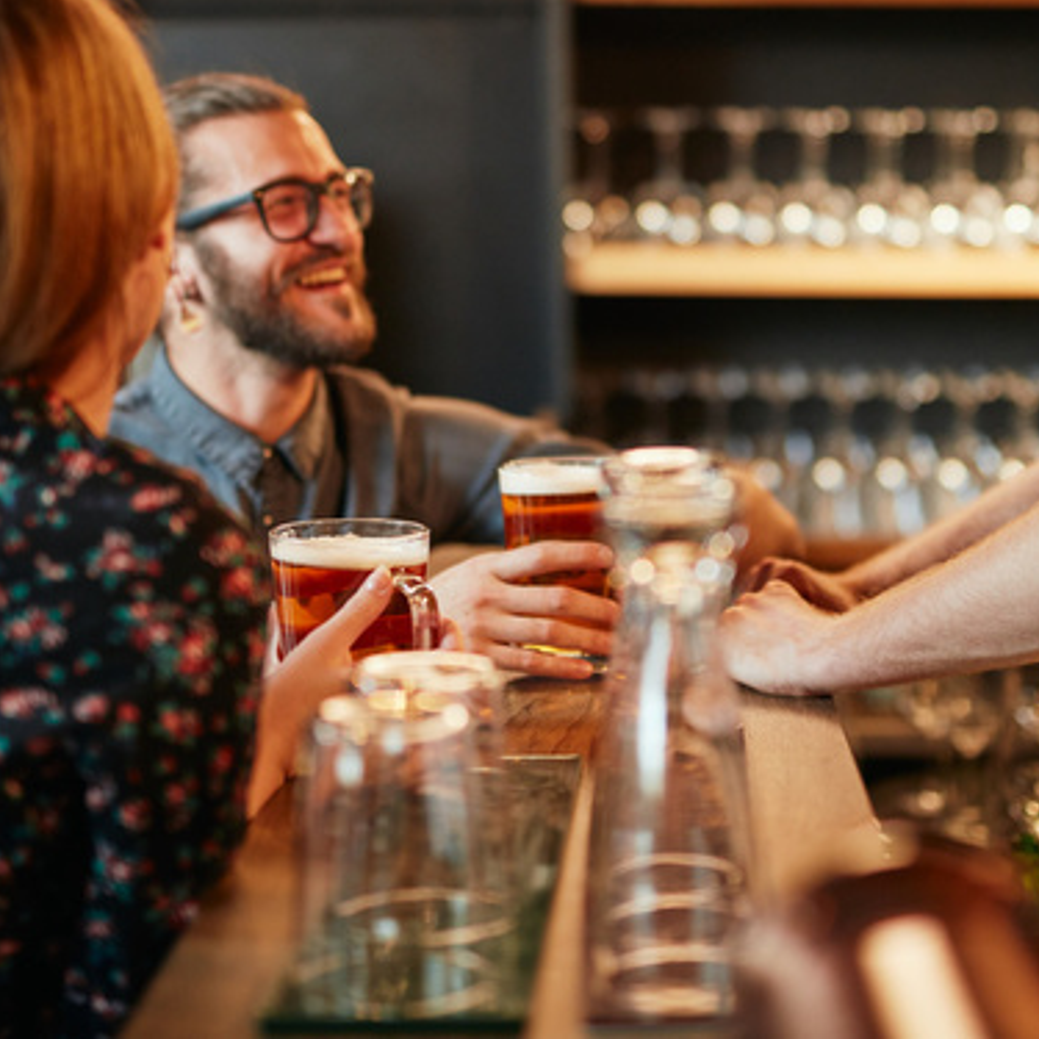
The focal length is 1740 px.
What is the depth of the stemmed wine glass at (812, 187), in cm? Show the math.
Endpoints: (822, 108), (814, 245)
Physical size ≈ 25.2 cm
Size in the image = √((822 − 814)² + (245 − 108)²) = 137 px
Distance = focal length × physical size ÷ size in the image = 1740 × 25.2 ÷ 137 = 320.1 cm
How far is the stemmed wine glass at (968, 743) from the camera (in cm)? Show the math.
Endpoints: (954, 676), (969, 841)
Physical size ≈ 29.0 cm
Size in the image = √((969 − 954)² + (841 − 676)²) = 166 px
Distance = focal length × physical size ÷ size in the image = 1740 × 29.0 ÷ 166 = 304.0 cm
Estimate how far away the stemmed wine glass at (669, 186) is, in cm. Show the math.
Endpoints: (668, 107), (668, 241)
Physical size ≈ 24.7 cm
Size in the image = 241 − 107 = 134 px
Distance = focal length × physical size ÷ size in the image = 1740 × 24.7 ÷ 134 = 320.7 cm
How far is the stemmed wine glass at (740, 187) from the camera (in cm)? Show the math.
Endpoints: (744, 107), (741, 243)
Physical size ≈ 25.1 cm
Size in the image = √((744 − 741)² + (243 − 107)²) = 136 px
Distance = focal length × physical size ÷ size in the image = 1740 × 25.1 ÷ 136 = 321.1 cm
